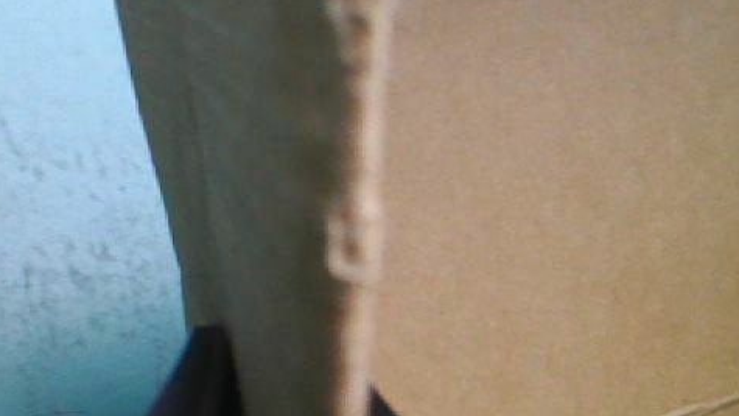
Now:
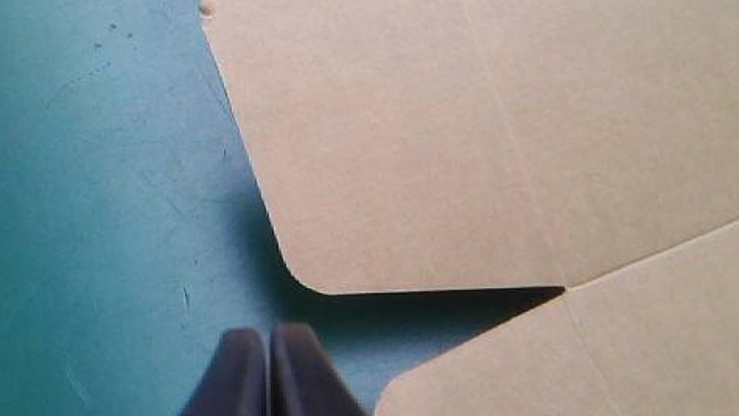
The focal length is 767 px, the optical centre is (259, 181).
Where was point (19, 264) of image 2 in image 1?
out of view
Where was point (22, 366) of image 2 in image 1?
out of view
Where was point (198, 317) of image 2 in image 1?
out of view
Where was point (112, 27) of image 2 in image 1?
out of view
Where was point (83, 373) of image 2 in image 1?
out of view
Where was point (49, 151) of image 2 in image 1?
out of view
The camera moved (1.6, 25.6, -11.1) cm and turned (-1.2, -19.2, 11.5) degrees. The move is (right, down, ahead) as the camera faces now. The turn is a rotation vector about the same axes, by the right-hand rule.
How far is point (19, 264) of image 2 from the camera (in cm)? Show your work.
Match in image 1: out of view, so can't triangulate
Depth ≈ 33.2 cm
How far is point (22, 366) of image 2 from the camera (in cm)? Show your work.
Match in image 1: out of view, so can't triangulate
Depth ≈ 31.2 cm
